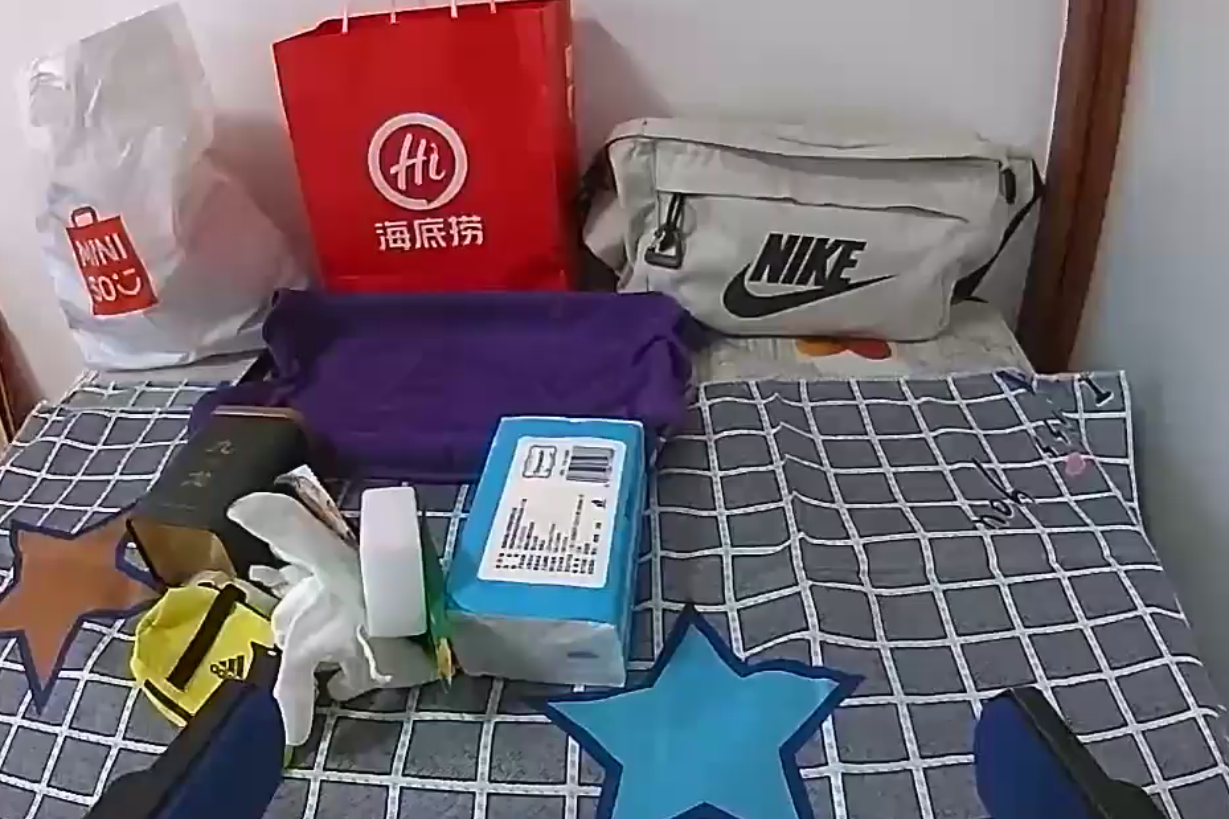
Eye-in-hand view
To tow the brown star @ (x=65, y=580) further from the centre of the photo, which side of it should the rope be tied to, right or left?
left
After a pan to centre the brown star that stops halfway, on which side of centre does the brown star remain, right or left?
left
